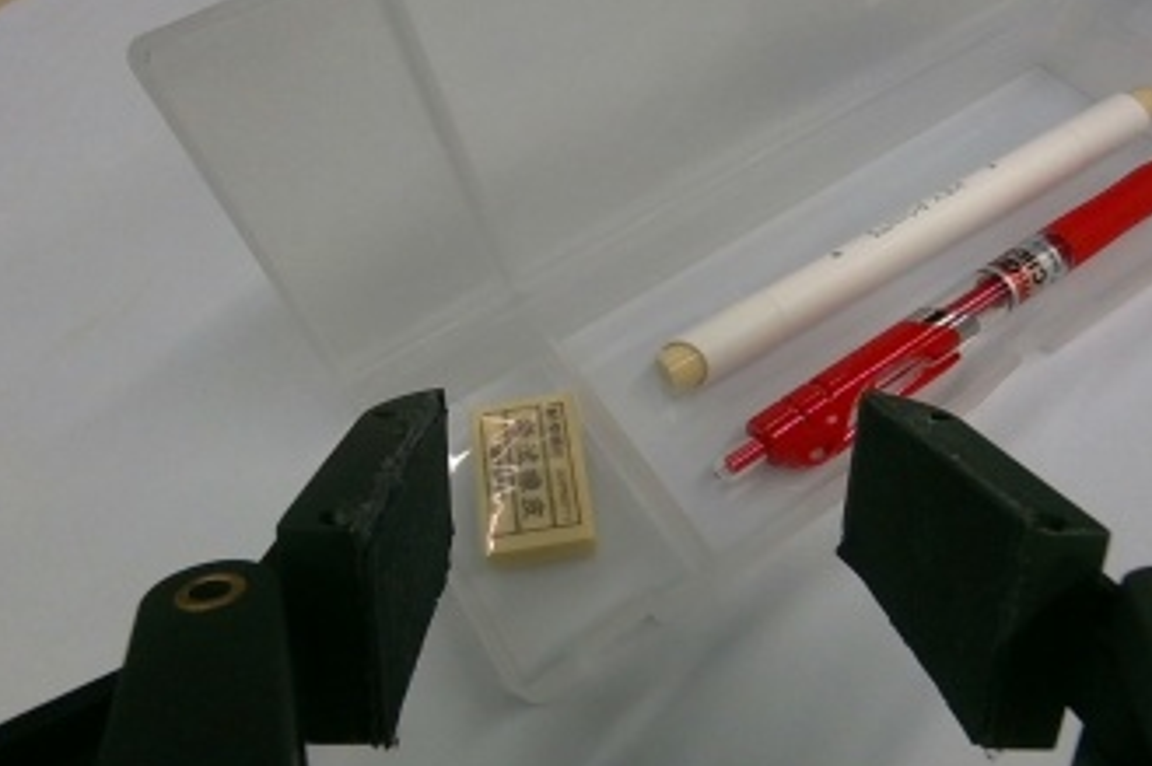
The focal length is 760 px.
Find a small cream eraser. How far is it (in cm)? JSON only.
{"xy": [537, 505], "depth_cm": 15.0}
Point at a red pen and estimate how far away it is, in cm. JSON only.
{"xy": [800, 431], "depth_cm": 15.6}
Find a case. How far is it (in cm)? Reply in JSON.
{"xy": [526, 159], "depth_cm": 15.5}
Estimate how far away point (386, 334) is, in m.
0.159
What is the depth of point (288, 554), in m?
0.068
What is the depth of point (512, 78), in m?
0.145
